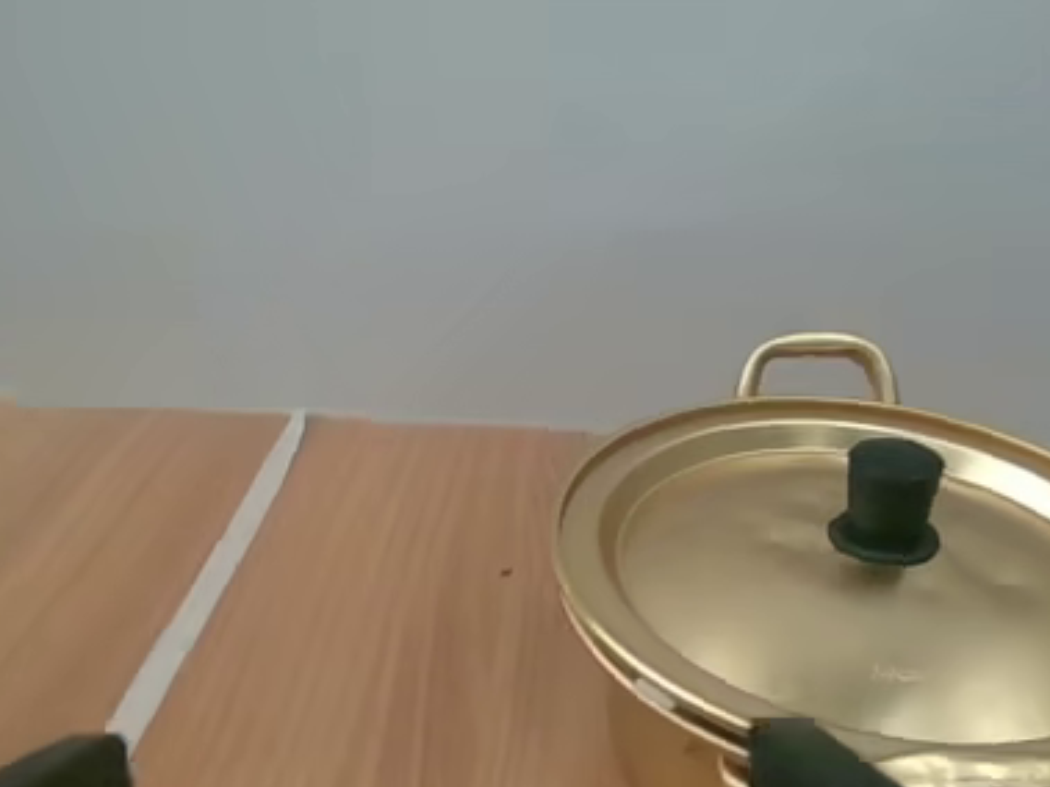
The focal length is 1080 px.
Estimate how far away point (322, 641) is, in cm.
36.2
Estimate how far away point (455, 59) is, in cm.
40.8
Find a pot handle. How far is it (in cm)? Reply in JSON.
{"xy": [804, 345], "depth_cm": 35.9}
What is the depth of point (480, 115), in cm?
41.9
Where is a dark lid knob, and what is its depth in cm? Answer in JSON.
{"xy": [896, 472], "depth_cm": 26.5}
